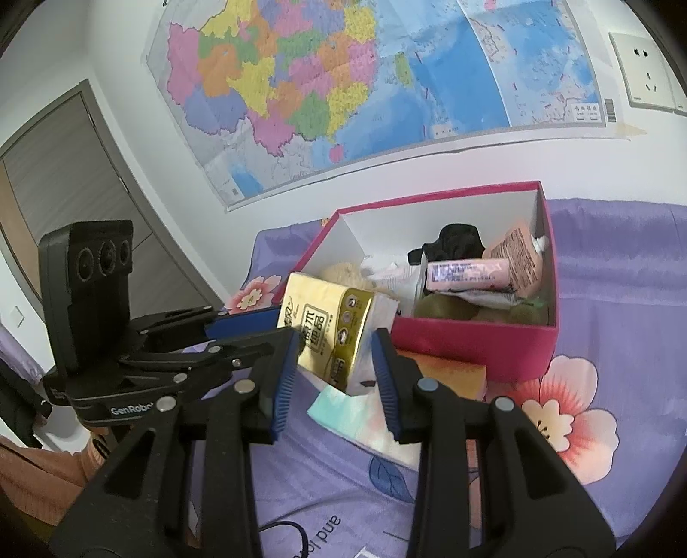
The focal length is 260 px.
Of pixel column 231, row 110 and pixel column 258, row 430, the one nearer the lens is pixel column 258, row 430.
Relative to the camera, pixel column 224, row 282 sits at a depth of 1411 mm.
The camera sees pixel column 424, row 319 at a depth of 174 mm.
